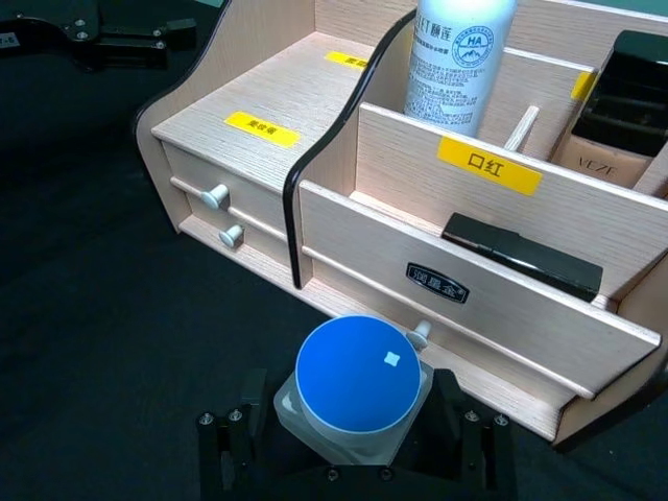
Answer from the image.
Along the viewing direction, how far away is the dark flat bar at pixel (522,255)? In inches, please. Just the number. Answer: 8.0
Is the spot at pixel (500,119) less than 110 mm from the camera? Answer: No.
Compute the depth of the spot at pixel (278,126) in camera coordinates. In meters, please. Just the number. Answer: 0.246
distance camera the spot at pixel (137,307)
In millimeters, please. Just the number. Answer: 260
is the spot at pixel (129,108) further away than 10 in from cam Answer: Yes.
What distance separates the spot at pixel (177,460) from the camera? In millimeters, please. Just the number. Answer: 202
